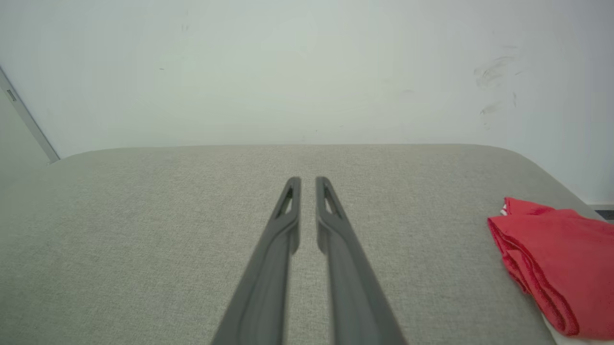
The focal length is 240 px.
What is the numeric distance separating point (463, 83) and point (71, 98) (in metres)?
1.159

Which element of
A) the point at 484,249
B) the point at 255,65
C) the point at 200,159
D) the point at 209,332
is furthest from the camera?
the point at 255,65

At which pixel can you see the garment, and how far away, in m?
(557,254), 0.211 m

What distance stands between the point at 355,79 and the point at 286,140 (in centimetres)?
25.6

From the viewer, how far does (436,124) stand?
608 mm

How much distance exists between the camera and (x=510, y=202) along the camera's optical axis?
0.955 ft

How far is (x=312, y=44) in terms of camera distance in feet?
1.825

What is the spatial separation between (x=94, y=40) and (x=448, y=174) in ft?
3.049

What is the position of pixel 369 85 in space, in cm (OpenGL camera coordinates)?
(15.8, 21.1, -58.5)

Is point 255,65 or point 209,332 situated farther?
point 255,65

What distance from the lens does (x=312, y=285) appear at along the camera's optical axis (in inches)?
9.00

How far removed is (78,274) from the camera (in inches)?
10.15

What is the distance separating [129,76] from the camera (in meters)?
0.662

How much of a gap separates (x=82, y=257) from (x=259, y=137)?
491 mm

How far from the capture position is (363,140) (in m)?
0.663

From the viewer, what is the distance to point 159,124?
0.732 m

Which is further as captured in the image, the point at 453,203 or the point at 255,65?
the point at 255,65

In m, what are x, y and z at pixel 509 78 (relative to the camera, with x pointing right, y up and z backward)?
(0.474, 0.211, -0.528)
